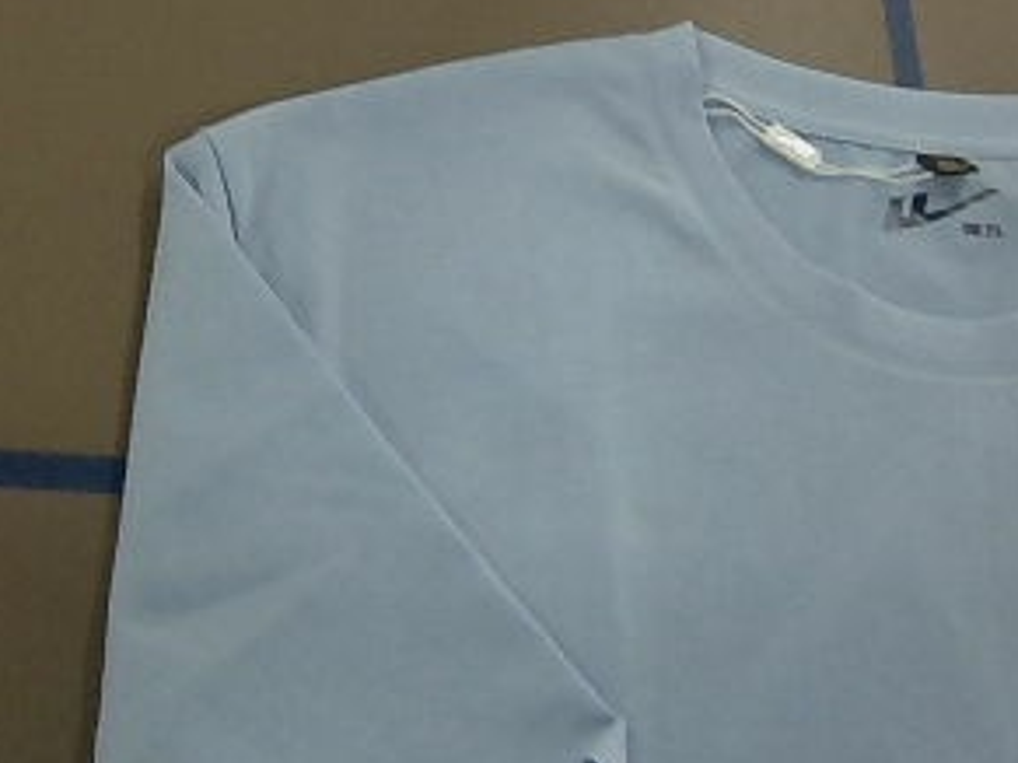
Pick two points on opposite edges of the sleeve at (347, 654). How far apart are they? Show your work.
Real size ~ 12.6 cm
Endpoints: (110, 622), (592, 688)
Size in the image = sqrt((592 - 110)**2 + (688 - 622)**2) = 486 px
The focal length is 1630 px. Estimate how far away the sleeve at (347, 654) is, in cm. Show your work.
Distance = focal length * real size / size in the image = 1630 * 12.6 / 486 = 42.3 cm
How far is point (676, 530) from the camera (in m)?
0.45
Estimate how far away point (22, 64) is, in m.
0.48
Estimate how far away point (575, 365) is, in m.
0.47
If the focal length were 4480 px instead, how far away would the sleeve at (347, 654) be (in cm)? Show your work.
Distance = focal length * real size / size in the image = 4480 * 12.6 / 486 = 116.1 cm
